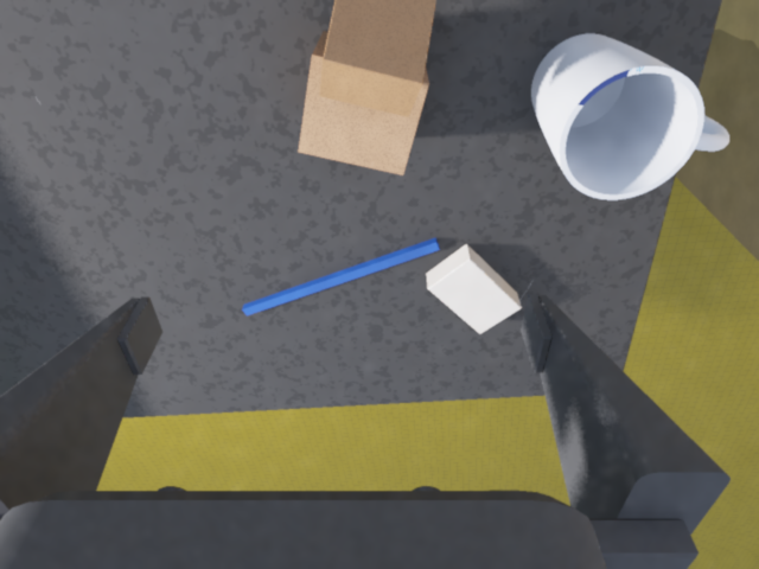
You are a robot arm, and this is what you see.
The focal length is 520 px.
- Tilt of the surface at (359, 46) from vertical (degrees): 41°
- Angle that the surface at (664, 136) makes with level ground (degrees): 88°
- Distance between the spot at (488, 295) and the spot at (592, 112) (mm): 173 millimeters
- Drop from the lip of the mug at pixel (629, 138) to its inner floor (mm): 99 millimeters
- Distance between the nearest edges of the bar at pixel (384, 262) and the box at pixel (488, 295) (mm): 16 millimeters
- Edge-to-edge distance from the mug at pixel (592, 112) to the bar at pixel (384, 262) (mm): 129 millimeters
